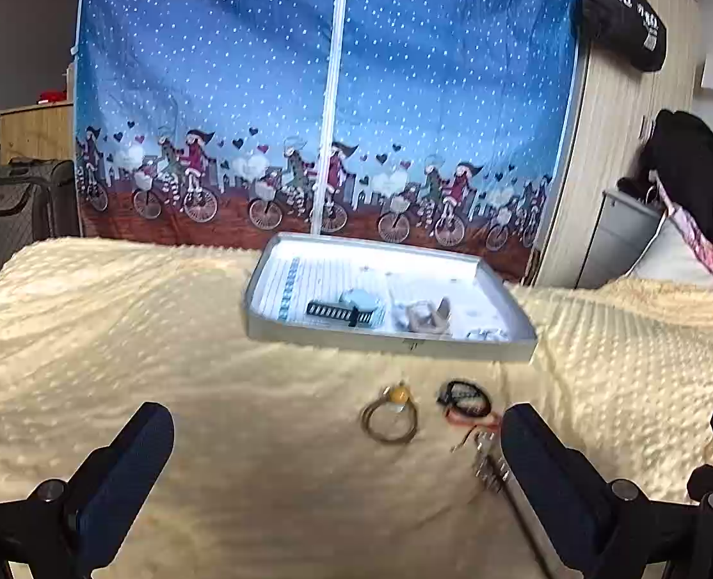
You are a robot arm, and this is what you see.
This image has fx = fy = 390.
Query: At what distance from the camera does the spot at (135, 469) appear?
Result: About 2.9in.
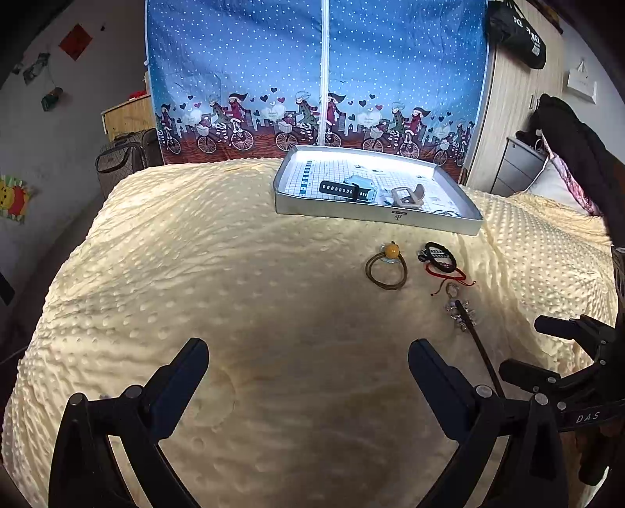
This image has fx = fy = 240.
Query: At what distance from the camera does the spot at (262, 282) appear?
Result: About 8.9in.
